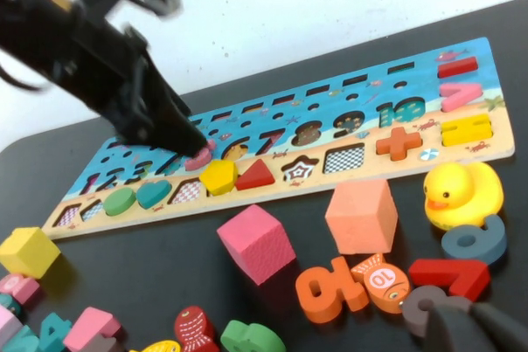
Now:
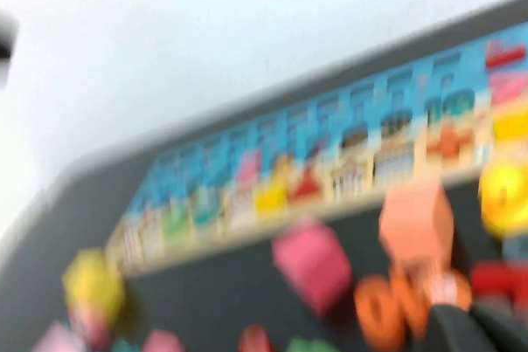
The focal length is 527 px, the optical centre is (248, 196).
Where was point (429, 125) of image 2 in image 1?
[380, 128]
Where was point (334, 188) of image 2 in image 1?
[284, 181]
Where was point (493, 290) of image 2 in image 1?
[430, 282]
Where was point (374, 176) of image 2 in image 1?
[324, 171]
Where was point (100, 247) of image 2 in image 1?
[39, 227]
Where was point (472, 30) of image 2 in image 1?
[427, 43]
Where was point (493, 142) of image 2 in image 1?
[440, 147]
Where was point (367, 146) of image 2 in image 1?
[319, 144]
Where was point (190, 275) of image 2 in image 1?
[130, 259]
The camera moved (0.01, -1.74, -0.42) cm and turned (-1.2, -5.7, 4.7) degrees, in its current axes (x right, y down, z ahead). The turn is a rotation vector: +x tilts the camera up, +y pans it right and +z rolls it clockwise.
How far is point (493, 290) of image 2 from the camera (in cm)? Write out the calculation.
Match in image 1: (430, 282)
Lens distortion: small
With the camera's turn undone = (430, 282) rotated by (1.2, 5.7, -4.7) degrees = (497, 256)
Shift in y = 256 - 290 = -34 px
Pixels from centre = 256 - 196 = 60 px
Depth = (focal length * move down - pixels from centre * move ahead) / shift = (527 * (-1.74) - 60 * (-0.42)) / (-34) = (-916.98 - (-25.2)) / (-34) = -891.78 / (-34) = 26.2 cm
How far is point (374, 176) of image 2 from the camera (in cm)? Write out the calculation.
Match in image 1: (324, 171)
Lens distortion: small
With the camera's turn undone = (324, 171) rotated by (1.2, 5.7, -4.7) degrees = (376, 151)
Shift in y = 151 - 176 = -25 px
Pixels from centre = 151 - 196 = -45 px
Depth = (focal length * move down - pixels from centre * move ahead) / shift = (527 * (-1.74) - (-45) * (-0.42)) / (-25) = (-916.98 - 18.9) / (-25) = -935.88 / (-25) = 37.4 cm
